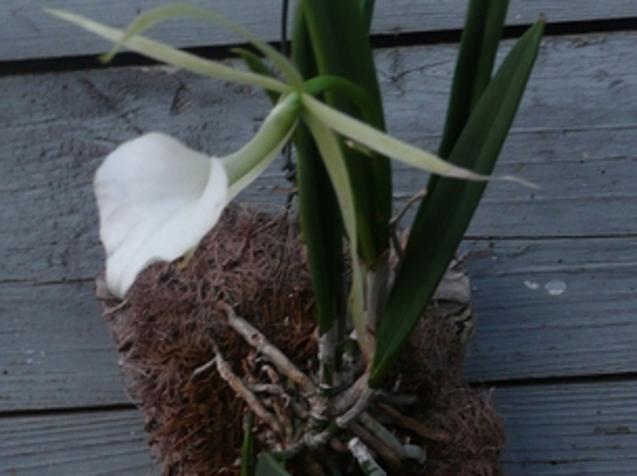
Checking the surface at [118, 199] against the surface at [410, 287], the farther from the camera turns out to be the surface at [410, 287].
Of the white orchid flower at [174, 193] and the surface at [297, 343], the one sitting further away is the surface at [297, 343].
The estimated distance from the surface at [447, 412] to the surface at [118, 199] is twenty-four centimetres.
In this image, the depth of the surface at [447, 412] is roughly fifty-seven centimetres.
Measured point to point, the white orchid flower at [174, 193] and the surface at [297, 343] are twenty centimetres apart.
